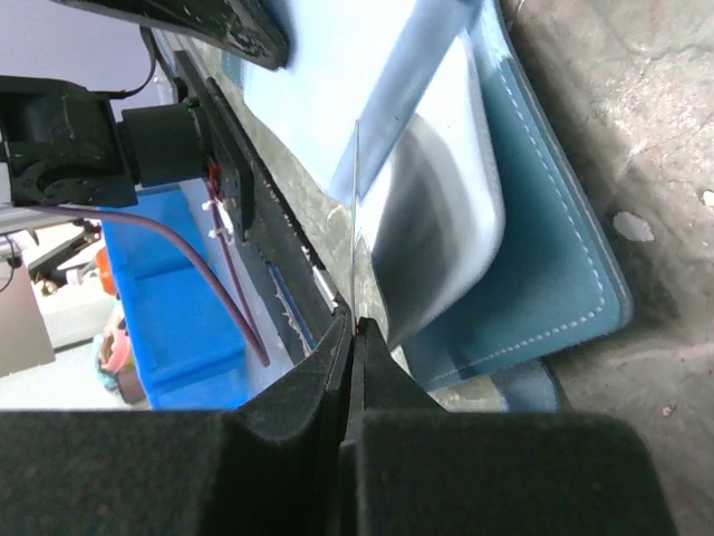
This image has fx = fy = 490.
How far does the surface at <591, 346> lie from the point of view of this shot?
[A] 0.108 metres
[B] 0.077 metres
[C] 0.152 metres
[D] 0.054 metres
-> A
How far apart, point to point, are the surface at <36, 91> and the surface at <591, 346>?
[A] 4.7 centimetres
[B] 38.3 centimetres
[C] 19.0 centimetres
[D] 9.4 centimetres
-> B
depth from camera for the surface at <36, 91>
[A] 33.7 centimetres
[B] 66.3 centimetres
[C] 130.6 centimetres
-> A
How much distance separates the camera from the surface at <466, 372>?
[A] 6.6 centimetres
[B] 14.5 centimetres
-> B
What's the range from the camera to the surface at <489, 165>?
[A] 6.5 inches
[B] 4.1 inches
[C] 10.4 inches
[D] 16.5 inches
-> B
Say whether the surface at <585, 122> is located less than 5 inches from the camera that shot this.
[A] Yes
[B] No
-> A
